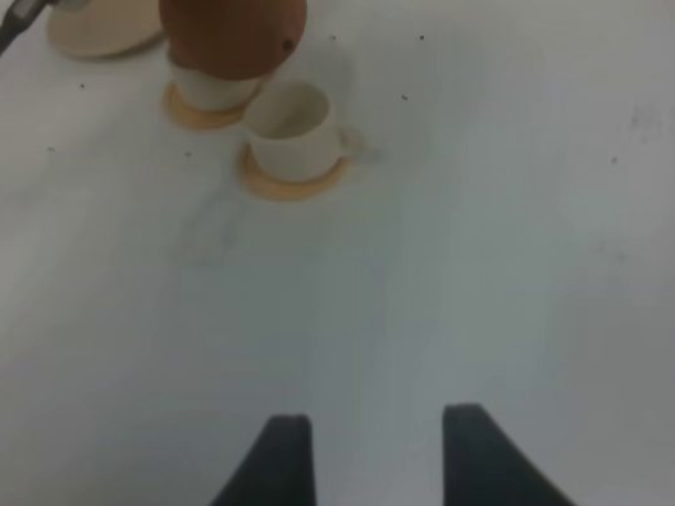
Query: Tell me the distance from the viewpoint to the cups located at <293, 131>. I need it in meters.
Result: 0.499 m
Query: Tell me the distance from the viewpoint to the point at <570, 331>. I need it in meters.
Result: 0.381 m
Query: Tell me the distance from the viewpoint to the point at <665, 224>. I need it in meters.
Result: 0.415 m
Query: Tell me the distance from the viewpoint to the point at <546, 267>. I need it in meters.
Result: 0.409 m
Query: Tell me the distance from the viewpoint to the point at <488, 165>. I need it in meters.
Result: 0.464 m
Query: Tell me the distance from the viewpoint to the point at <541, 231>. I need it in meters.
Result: 0.425 m
